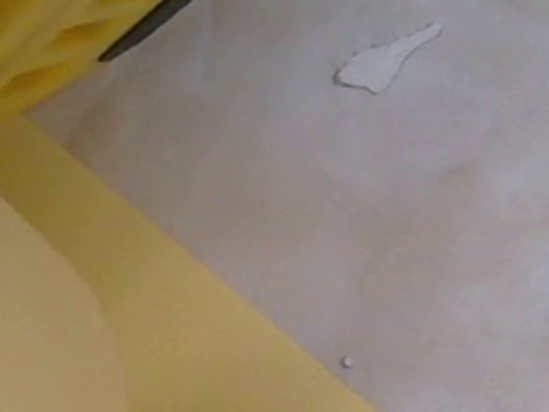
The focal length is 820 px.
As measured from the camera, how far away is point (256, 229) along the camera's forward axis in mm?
124

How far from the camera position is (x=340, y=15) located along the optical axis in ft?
0.42

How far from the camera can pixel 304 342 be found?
0.12 metres

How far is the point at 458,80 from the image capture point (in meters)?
0.12

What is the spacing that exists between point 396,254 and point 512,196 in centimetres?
1.8

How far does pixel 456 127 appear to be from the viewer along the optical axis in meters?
0.12

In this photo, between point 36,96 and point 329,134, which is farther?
point 329,134

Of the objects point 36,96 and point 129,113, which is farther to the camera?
point 129,113

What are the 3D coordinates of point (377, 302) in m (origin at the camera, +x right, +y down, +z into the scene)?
(0.015, 0.014, 0.121)

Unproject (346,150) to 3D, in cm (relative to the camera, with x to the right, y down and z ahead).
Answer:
(1.0, -0.8, 12.5)

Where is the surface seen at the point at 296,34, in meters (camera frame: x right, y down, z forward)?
(0.003, -0.026, 0.128)

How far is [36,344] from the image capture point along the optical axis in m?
0.12

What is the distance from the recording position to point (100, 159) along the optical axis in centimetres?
12.8

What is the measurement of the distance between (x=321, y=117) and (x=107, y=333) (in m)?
0.05

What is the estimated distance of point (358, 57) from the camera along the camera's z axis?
12.7 cm

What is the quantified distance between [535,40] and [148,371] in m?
0.07

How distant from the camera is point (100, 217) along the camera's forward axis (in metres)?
0.13

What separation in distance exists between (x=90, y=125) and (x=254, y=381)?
0.157ft

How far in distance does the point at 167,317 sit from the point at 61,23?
0.06 m
